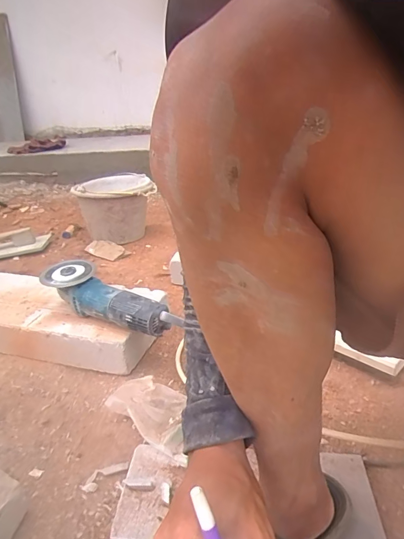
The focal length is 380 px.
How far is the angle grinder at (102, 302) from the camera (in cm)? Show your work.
Edges: (48, 269), (163, 332)
Physical span ≈ 24.1 cm
Apparent span = √((163 − 48)² + (332 − 269)²) = 131 px
Distance from the camera = focal length × physical span / apparent span = 380 × 24.1 / 131 = 69.9 cm
